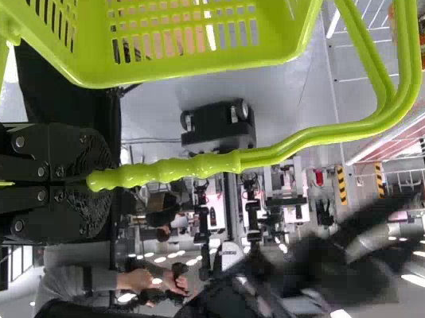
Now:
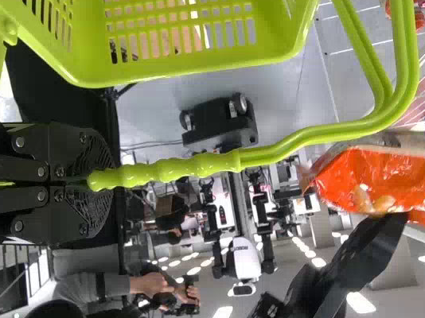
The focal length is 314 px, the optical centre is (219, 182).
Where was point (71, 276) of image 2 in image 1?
[58, 268]
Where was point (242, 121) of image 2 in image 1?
[242, 127]
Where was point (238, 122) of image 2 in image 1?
[238, 127]
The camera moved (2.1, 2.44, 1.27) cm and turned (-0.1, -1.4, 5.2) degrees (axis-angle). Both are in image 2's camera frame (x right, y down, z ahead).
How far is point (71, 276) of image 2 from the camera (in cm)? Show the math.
Same point in image 1: (58, 268)
Lens distortion: small
Corrected for the turn = (58, 268) rotated by (0.1, 1.4, -5.2) degrees = (76, 280)
Disparity in x = 76 - 71 = 5 px, too small to triangulate
Depth by eye ~ 109.2 cm
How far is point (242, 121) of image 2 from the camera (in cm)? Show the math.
Same point in image 1: (242, 127)
Lens distortion: small
Corrected for the turn = (242, 127) rotated by (0.1, 1.4, -5.2) degrees = (245, 124)
Disparity in x = 245 - 242 = 3 px, too small to triangulate
Depth by eye ~ 232.6 cm
